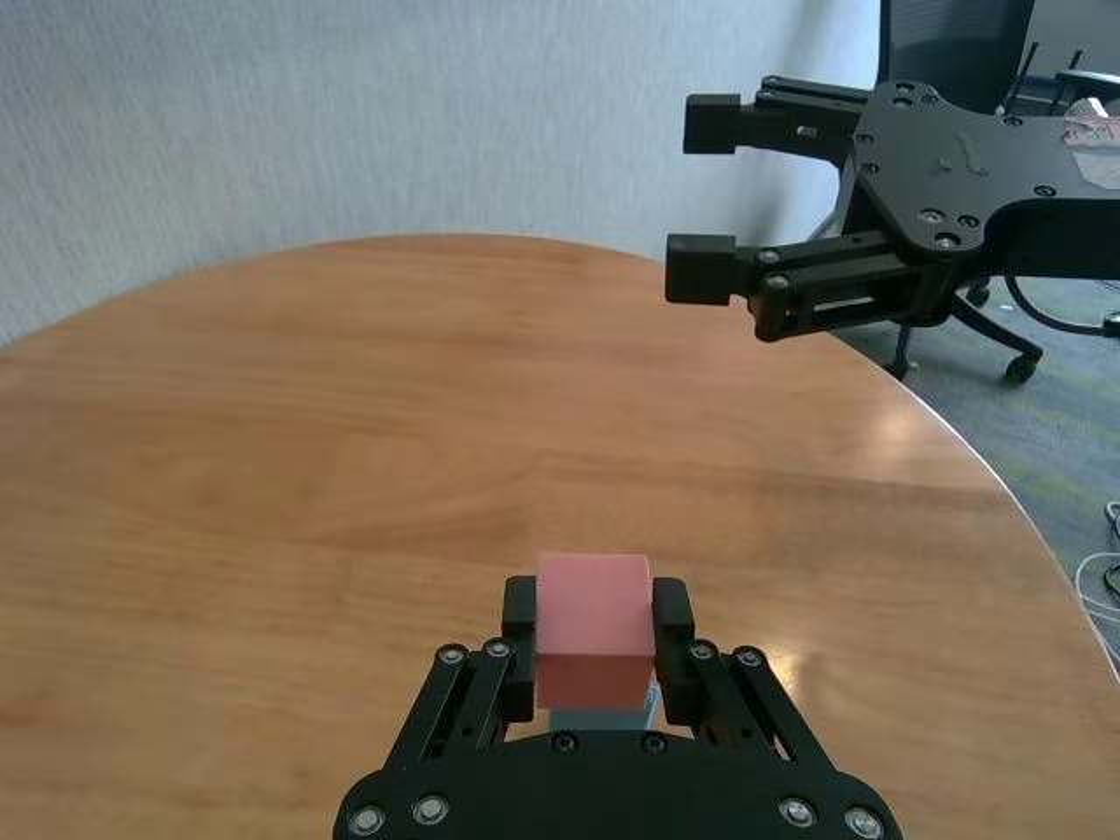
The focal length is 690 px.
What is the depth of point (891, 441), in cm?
36.5
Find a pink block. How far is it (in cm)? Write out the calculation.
Location: (592, 595)
Opposite edges: (594, 555), (594, 707)
Apparent span = 707 - 555 = 152 px
True span ≈ 4.0 cm
Distance from the camera = focal length * true span / apparent span = 690 * 4.0 / 152 = 18.2 cm
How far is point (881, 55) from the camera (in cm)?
153.6
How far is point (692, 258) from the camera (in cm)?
18.0
